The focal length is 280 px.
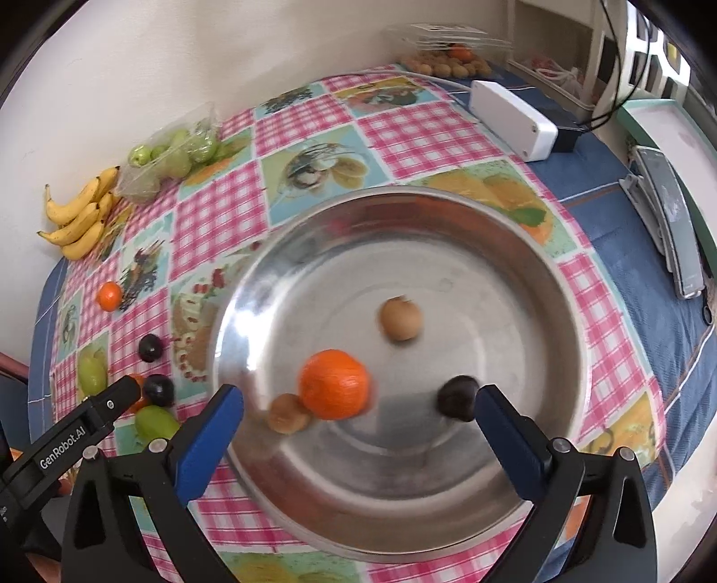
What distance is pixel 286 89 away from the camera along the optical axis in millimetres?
348

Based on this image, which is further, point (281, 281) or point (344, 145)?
point (344, 145)

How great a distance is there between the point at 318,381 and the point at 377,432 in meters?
0.052

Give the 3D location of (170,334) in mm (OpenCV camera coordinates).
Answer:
(-173, 25, 213)

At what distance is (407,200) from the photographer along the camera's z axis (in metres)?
0.179

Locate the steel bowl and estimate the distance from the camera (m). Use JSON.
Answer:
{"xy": [515, 252], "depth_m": 0.155}

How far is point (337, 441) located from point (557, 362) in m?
0.144

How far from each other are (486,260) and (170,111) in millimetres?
524

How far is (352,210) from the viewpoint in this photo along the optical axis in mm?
187

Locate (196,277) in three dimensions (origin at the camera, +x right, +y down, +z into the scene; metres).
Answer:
(-0.153, -0.029, 0.228)

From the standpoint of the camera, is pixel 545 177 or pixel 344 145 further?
pixel 344 145

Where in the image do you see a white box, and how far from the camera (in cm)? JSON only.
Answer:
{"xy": [513, 118], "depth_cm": 19.4}

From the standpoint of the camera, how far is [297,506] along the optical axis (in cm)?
12.5

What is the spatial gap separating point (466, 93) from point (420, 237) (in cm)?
27.4

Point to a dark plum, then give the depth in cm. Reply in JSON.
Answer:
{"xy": [457, 397], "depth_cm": 13.5}

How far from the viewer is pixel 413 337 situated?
17.3 centimetres

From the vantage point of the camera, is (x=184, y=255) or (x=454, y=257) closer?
(x=454, y=257)

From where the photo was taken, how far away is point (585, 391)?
0.352 feet

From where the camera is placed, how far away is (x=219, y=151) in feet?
1.024

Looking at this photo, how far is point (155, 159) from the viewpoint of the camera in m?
0.257
